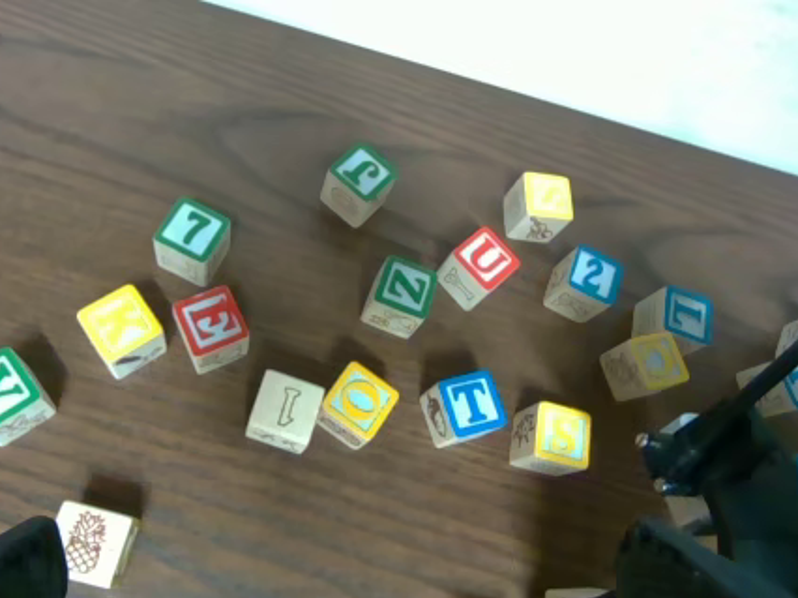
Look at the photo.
> Imagine someone sliding the yellow cube @ <358, 402> over to the block @ <4, 403>. Right or left, in the image?
Left
> With fingers that open to 1.3 cm, is the yellow cube @ <358, 402> narrow enough for the gripper to close around it?
No
